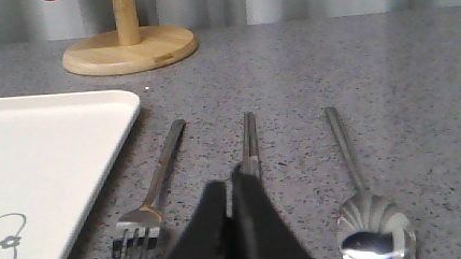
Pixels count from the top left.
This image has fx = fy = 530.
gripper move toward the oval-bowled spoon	0.07 metres to the right, then 0.09 metres down, then 0.11 metres forward.
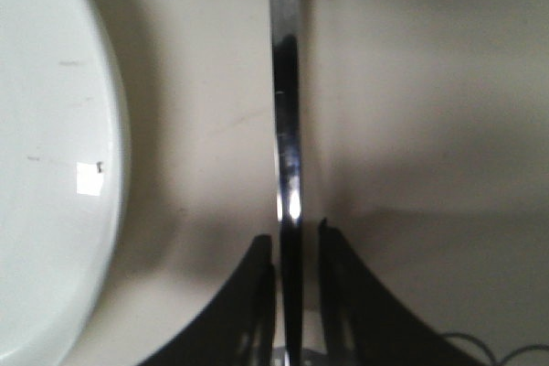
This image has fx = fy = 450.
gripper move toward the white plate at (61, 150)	0.07 metres to the left, then 0.02 metres up, then 0.03 metres forward.
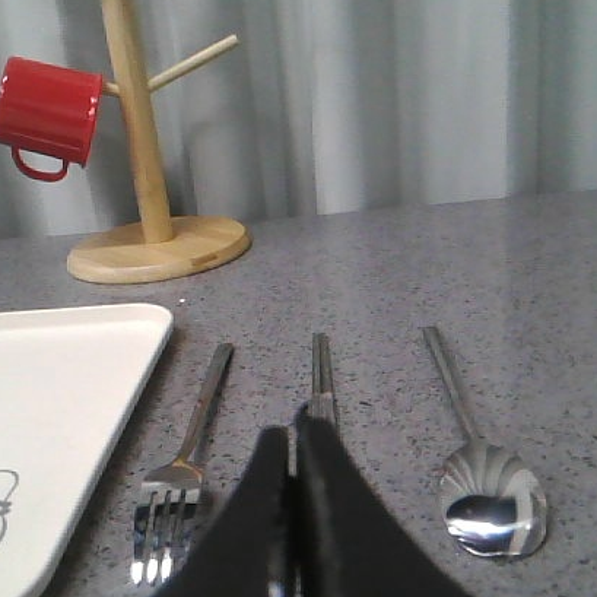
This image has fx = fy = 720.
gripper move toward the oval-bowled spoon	0.07 metres to the right, then 0.09 metres down, then 0.11 metres forward.
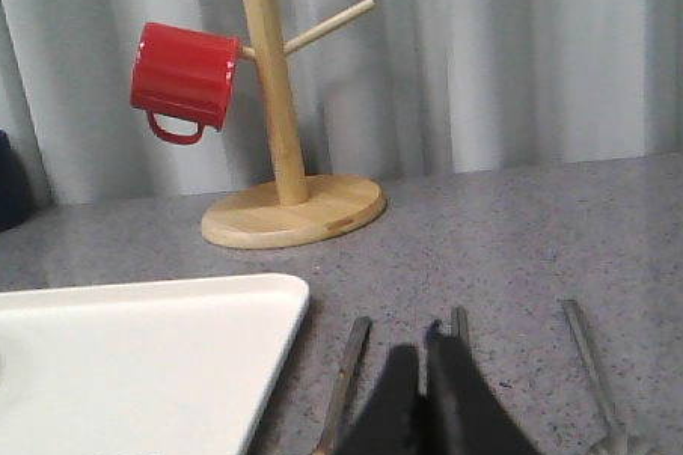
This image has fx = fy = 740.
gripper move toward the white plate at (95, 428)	0.15 metres to the left, then 0.15 metres down, then 0.19 metres forward.
